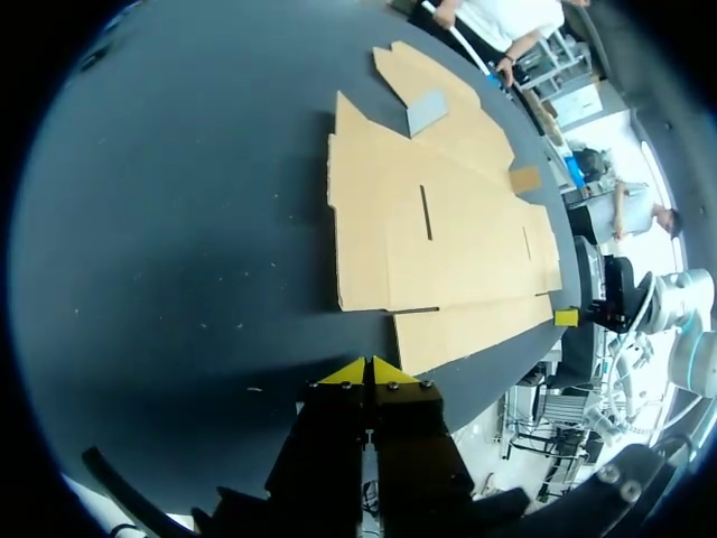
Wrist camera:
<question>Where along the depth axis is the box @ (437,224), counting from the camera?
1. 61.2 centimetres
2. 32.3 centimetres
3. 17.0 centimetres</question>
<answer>3</answer>
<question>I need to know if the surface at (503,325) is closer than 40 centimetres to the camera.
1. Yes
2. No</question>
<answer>1</answer>
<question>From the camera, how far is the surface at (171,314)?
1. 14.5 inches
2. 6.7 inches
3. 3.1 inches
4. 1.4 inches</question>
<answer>3</answer>
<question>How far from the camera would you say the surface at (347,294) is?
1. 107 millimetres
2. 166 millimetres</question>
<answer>1</answer>
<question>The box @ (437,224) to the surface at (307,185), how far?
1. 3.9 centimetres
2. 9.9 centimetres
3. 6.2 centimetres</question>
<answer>2</answer>
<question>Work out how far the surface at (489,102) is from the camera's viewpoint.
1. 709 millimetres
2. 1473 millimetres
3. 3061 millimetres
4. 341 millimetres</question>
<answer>4</answer>
